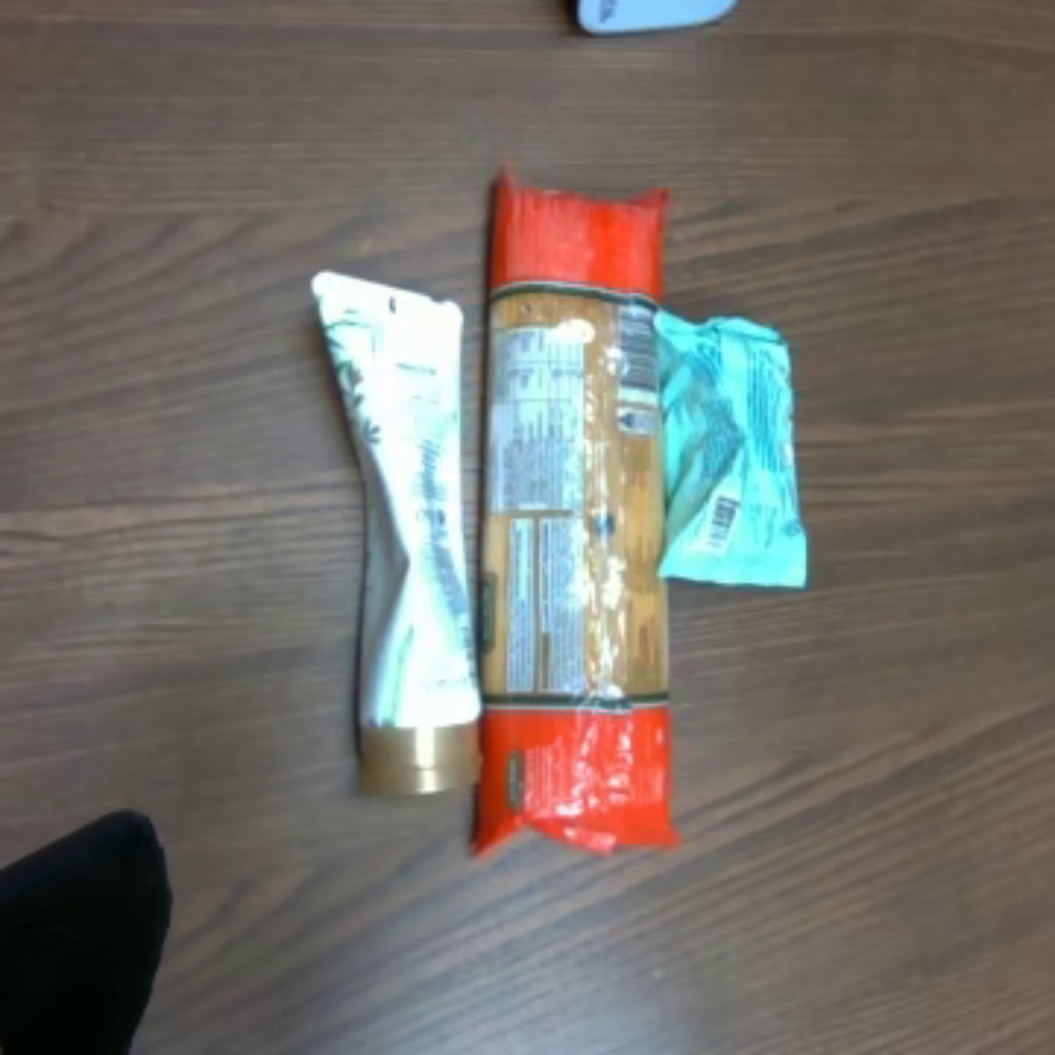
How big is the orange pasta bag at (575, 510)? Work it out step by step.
Actual size ~ 28.4 cm
Edge pixels: (575, 197), (575, 842)
Size in the image = 842 - 197 = 645 px
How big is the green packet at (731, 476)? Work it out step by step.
Actual size ~ 12.3 cm
Edge pixels: (729, 320), (733, 583)
Size in the image = sqrt((733 - 729)**2 + (583 - 320)**2) = 263 px
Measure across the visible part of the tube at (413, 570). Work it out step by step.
Actual size ~ 20.9 cm
Edge pixels: (386, 288), (434, 790)
Size in the image = sqrt((434 - 386)**2 + (790 - 288)**2) = 504 px
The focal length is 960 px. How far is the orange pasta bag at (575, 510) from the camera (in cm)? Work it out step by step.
Distance from the camera = focal length * actual size / size in the image = 960 * 28.4 / 645 = 42.3 cm
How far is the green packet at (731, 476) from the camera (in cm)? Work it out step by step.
Distance from the camera = focal length * actual size / size in the image = 960 * 12.3 / 263 = 44.9 cm
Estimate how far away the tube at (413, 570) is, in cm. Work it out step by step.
Distance from the camera = focal length * actual size / size in the image = 960 * 20.9 / 504 = 39.8 cm
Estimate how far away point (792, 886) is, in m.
0.46
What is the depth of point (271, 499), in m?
0.41
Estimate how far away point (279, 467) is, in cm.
41.2
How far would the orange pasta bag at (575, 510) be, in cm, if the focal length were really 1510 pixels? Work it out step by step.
Distance from the camera = focal length * actual size / size in the image = 1510 * 28.4 / 645 = 66.5 cm
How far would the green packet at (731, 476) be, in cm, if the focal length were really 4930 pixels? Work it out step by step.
Distance from the camera = focal length * actual size / size in the image = 4930 * 12.3 / 263 = 230.6 cm
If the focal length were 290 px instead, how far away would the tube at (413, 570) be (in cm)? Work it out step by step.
Distance from the camera = focal length * actual size / size in the image = 290 * 20.9 / 504 = 12.0 cm
